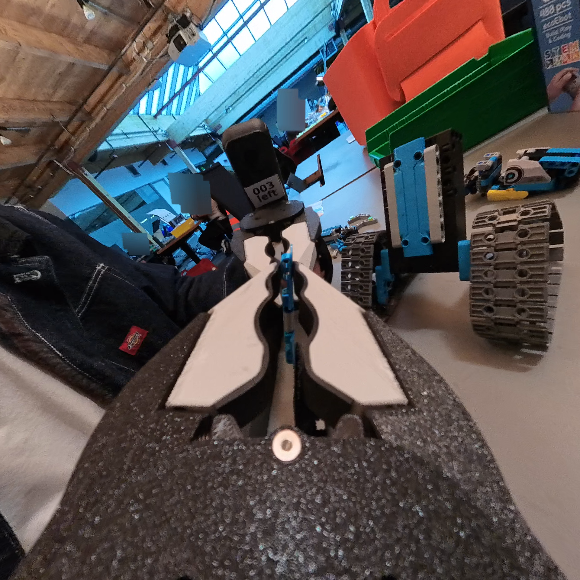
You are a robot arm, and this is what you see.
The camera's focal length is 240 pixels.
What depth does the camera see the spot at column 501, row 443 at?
14.4 centimetres.
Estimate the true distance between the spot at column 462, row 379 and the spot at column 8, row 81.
558.0 centimetres.
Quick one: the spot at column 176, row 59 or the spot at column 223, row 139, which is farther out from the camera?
The spot at column 176, row 59.
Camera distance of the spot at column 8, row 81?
317.2 centimetres.
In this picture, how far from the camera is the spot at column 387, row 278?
23.7 centimetres.
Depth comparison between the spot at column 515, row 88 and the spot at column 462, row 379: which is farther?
The spot at column 515, row 88.
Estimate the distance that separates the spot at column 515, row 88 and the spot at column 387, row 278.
43.9 centimetres.
